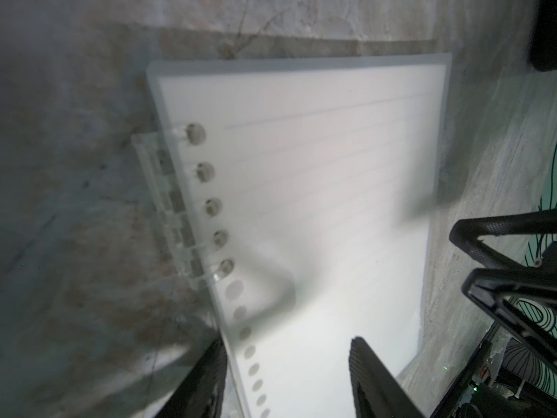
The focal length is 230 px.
[request] Is the spot at pixel (434, 341) nearer the camera than the spot at pixel (133, 347) is?
[reply] no
[request] What depth would a depth sensor at the camera report for the spot at pixel (479, 155)?
[reply] 19.0 centimetres
[request] Measure the straight-line distance from the spot at pixel (133, 347) to the spot at pixel (505, 142).
[reply] 32.1 centimetres
[request] Which is farther away in this picture, the spot at pixel (108, 211) or the spot at pixel (505, 142)?
[reply] the spot at pixel (505, 142)
[request] Along the viewing direction, how far away is the spot at pixel (376, 145)?
[reply] 11.0 centimetres
[request] What distance is the spot at pixel (51, 305) from the camera at?
[reply] 6.5 centimetres
[request] Estimate the distance that separates the spot at pixel (479, 155) and the spot at pixel (434, 341).
[reply] 18.3 centimetres
[request] The spot at pixel (51, 305) to the spot at pixel (108, 211), how far?
[reply] 2.8 centimetres
